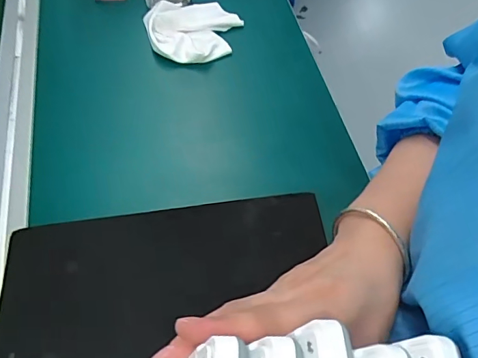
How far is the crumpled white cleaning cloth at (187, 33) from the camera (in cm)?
51.8
